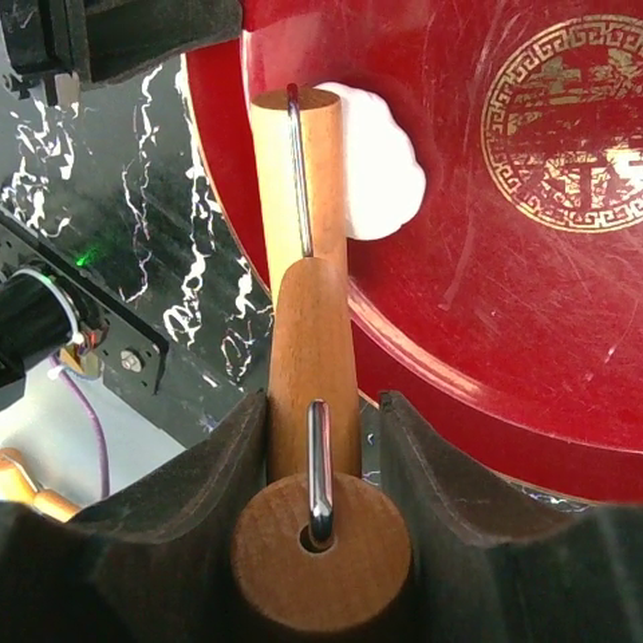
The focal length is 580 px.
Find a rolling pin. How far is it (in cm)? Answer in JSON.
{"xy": [318, 556], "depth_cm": 8.6}
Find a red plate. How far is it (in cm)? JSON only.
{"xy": [626, 298], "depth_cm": 21.3}
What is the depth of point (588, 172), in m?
0.195
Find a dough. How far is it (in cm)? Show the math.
Location: (385, 180)
Edges: (363, 90), (391, 234)
Size in pixels = √((391 − 363)² + (234 − 90)²) = 147 px
Actual size ≈ 5.4 cm
Depth = focal length × actual size ÷ size in pixels = 580 × 5.4 ÷ 147 = 21.3 cm
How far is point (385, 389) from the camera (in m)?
0.286
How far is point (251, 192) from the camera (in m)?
0.256
